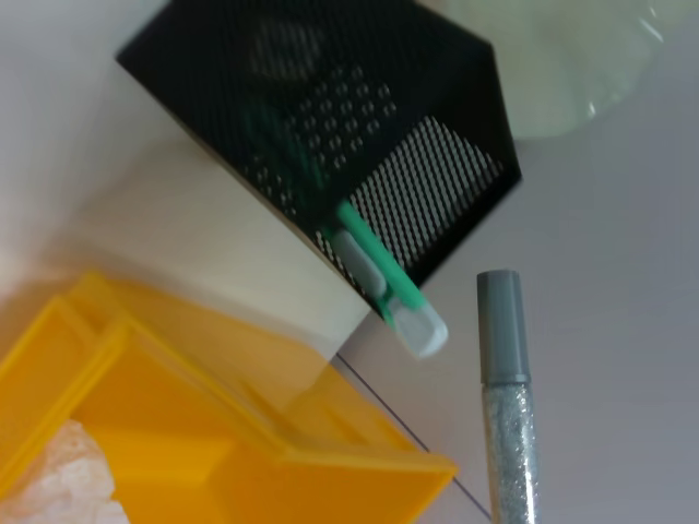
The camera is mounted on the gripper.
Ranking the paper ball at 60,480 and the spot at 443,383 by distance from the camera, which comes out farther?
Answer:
the spot at 443,383
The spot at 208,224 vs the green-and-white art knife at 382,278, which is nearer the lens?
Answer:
the green-and-white art knife at 382,278
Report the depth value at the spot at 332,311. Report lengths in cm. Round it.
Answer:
about 42 centimetres
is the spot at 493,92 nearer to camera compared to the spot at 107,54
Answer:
yes
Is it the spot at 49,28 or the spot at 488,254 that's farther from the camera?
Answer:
the spot at 488,254
